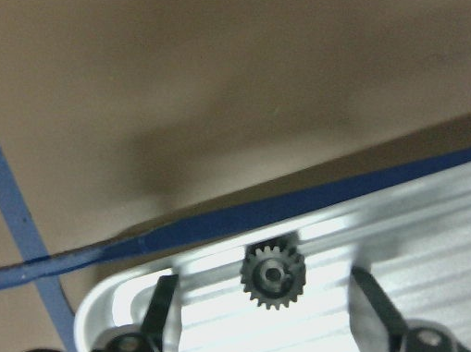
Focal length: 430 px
* **the gear at (x=272, y=271)_width (centimetres):** 2.1
* **estimated depth of the gear at (x=272, y=271) (centimetres):** 14.5
